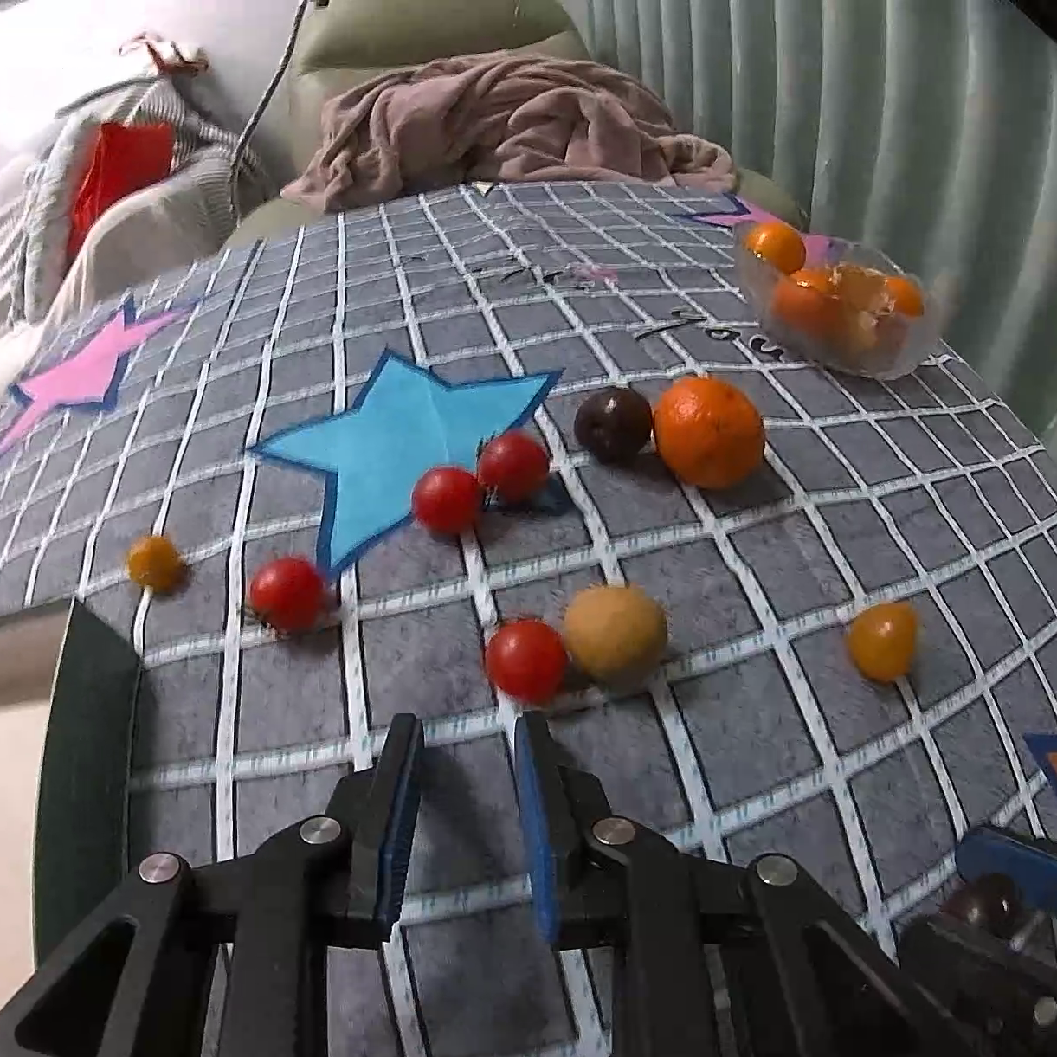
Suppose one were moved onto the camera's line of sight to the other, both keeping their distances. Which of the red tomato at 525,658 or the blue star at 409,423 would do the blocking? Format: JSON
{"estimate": "the red tomato"}

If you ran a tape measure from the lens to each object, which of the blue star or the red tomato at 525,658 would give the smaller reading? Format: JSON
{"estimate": "the red tomato"}

